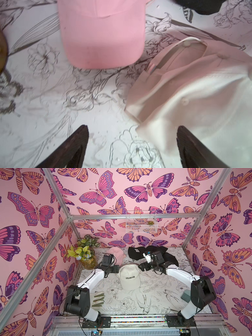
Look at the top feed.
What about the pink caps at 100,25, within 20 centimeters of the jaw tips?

yes

